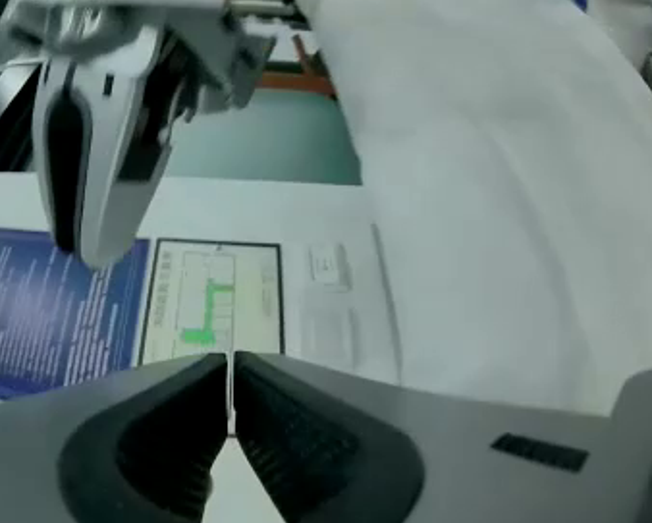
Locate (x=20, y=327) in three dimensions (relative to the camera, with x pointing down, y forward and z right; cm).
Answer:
(12.7, 28.8, -44.4)

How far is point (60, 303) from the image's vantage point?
327 millimetres

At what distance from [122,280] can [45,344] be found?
0.515 feet

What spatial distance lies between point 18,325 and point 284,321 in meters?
0.422

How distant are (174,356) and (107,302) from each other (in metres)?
0.135

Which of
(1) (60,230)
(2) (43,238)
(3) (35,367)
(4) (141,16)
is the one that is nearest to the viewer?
(4) (141,16)

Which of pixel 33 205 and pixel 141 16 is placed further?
pixel 33 205

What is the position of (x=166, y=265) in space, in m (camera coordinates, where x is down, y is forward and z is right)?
(0.013, 0.416, -0.247)

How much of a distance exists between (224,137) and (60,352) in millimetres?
957

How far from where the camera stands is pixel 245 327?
42.6 cm

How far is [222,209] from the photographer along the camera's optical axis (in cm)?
49.3

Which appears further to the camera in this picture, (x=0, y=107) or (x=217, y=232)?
(x=0, y=107)

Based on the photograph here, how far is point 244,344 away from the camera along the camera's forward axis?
16.37 inches

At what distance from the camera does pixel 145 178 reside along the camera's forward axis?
4.33 inches

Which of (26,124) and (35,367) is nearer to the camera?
(35,367)

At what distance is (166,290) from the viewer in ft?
1.319

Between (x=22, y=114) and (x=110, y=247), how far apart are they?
1416 mm

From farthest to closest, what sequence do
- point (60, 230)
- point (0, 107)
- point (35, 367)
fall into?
point (0, 107), point (35, 367), point (60, 230)

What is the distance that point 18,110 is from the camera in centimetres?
66.2

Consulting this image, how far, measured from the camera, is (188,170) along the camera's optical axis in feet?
2.982

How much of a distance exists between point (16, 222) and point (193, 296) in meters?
0.375

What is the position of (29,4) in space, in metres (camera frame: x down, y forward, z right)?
(-0.105, 0.049, -0.114)

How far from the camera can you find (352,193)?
1.997 feet
